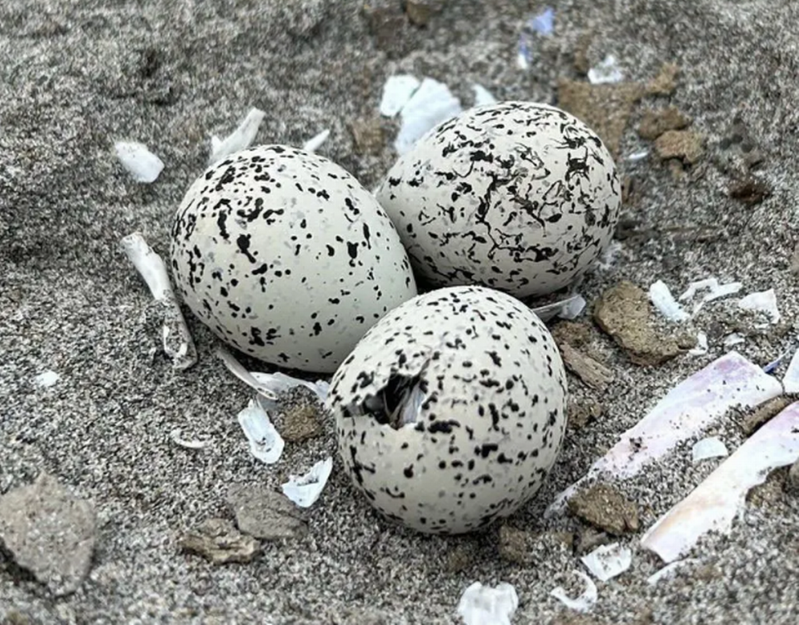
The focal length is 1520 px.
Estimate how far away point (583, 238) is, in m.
0.164
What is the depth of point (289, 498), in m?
0.154
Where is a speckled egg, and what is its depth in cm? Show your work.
Position in the image: (287, 257)
Opposite edges: (184, 198), (384, 313)
Apparent size = sqrt((384 - 184)^2 + (313 - 198)^2) = 231 px
True size: about 2.4 cm
Distance = focal length * true size / apparent size = 1520 * 2.4 / 231 = 15.8 cm
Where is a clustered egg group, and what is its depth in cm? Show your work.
Position in the image: (370, 322)
Opposite edges: (210, 168), (563, 395)
Apparent size = sqrt((563 - 210)^2 + (395 - 168)^2) = 420 px
True size: about 4.3 cm
Distance = focal length * true size / apparent size = 1520 * 4.3 / 420 = 15.6 cm
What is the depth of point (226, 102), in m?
0.187
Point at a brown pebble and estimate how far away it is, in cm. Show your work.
Position in the image: (632, 325)
Opposite edges: (605, 291), (663, 362)
Apparent size = sqrt((663 - 605)^2 + (362 - 291)^2) = 92 px
True size: about 1.0 cm
Distance = focal length * true size / apparent size = 1520 * 1.0 / 92 = 16.5 cm
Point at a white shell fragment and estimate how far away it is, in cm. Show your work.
Position in the image: (682, 417)
Opposite edges: (546, 512), (761, 368)
Apparent size = sqrt((761 - 546)^2 + (512 - 368)^2) = 259 px
True size: about 2.7 cm
Distance = focal length * true size / apparent size = 1520 * 2.7 / 259 = 15.8 cm
